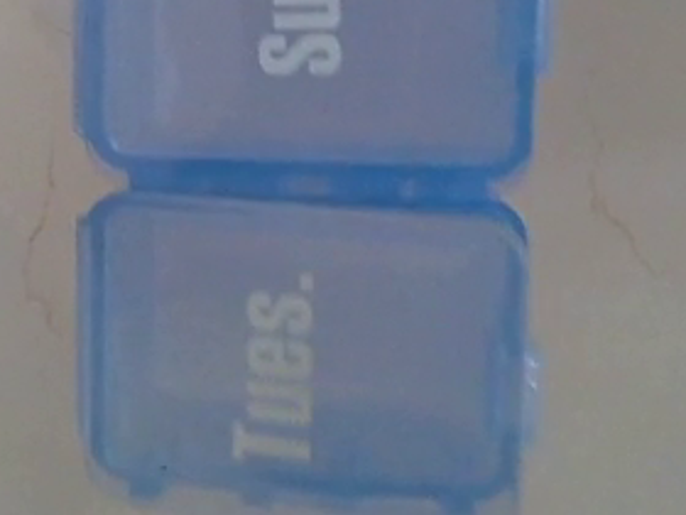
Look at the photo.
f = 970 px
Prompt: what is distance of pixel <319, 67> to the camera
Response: 8.1 centimeters.

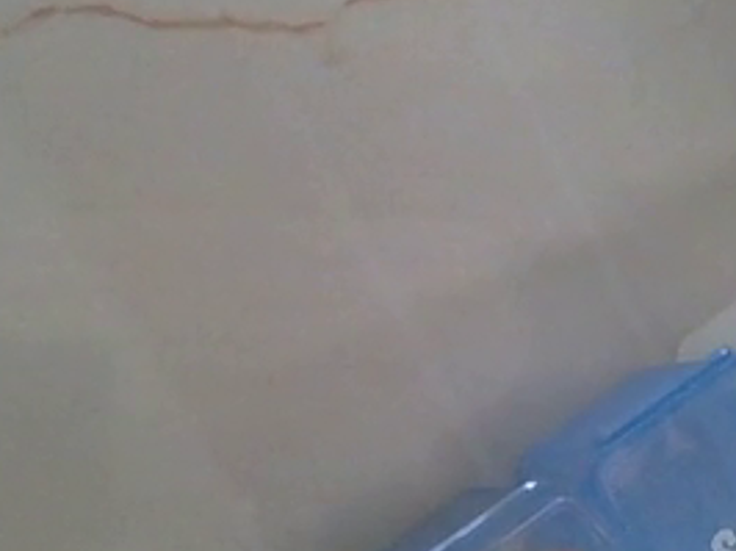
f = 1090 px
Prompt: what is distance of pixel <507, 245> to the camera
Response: 13.8 centimeters.

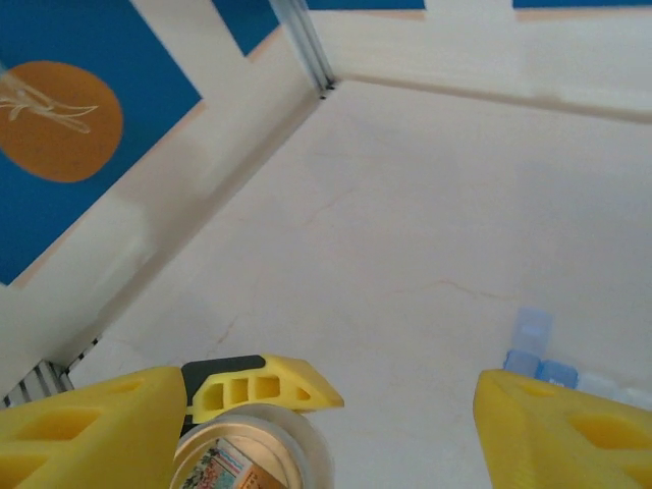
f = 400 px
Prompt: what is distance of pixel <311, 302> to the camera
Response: 51.0 centimeters.

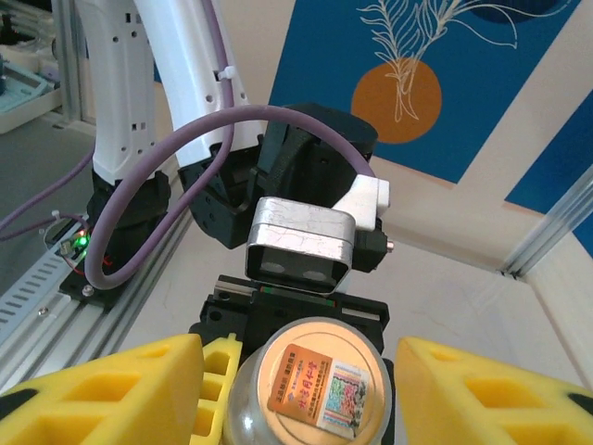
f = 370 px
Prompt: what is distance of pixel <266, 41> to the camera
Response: 62.1 centimeters.

